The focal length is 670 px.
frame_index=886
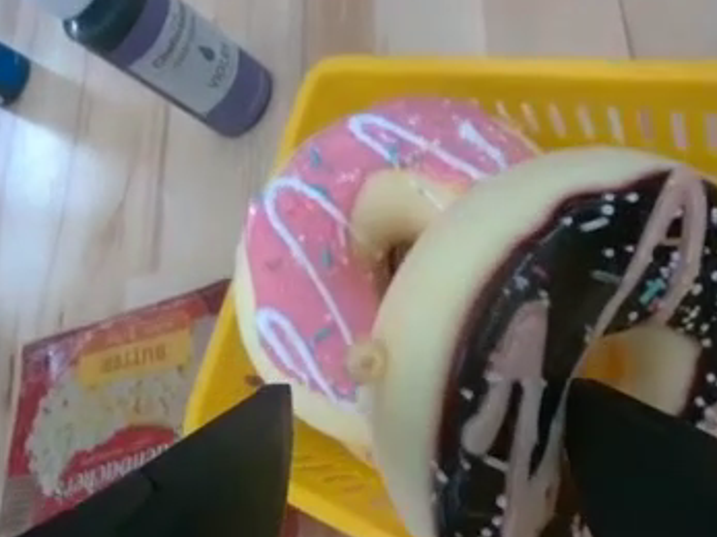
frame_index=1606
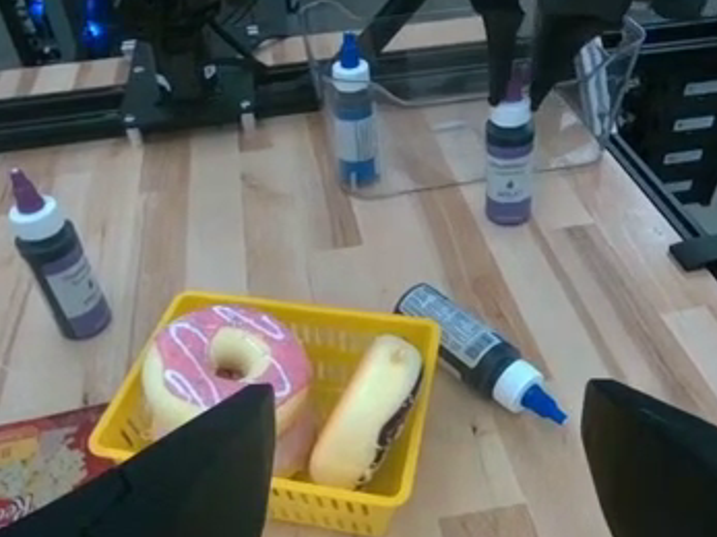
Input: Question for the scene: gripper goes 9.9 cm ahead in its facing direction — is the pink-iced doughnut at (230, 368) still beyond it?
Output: Yes.
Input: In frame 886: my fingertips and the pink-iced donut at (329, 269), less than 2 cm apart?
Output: No.
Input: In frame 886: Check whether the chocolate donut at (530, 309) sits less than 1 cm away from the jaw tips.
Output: No.
